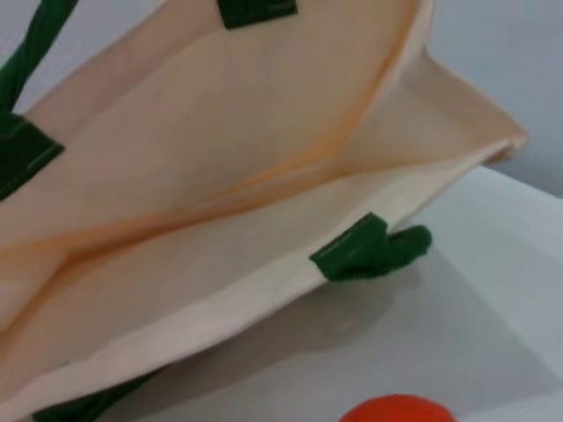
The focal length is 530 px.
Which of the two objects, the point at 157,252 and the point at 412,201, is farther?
the point at 157,252

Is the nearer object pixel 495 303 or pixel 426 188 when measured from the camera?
pixel 426 188

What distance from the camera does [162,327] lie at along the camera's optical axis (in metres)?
0.28

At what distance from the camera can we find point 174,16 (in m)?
0.27

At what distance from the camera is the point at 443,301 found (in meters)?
0.34

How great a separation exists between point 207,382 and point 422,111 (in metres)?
0.20

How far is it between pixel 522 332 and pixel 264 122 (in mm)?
205

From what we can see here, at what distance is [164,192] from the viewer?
0.36 meters

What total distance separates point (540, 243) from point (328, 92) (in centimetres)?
18.7

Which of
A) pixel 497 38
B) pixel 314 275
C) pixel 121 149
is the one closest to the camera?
pixel 314 275

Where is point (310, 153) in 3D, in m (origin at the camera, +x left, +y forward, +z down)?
(-0.016, 0.380, -0.042)

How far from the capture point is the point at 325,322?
0.34m

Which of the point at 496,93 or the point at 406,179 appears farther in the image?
the point at 496,93

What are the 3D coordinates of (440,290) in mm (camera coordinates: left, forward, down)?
(-101, 353, 52)

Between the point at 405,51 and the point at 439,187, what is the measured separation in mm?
86

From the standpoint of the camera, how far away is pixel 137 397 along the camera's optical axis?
1.003ft

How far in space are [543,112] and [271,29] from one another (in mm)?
271

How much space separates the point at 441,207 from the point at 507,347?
5.58 inches

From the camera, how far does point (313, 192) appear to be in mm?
377

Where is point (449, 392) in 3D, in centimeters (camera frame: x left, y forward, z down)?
(-8.8, 29.0, 9.8)

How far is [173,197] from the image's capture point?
0.37m

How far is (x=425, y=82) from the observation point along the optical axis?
0.982ft

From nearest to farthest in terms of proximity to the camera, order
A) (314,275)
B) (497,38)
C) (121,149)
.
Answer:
(314,275) < (121,149) < (497,38)
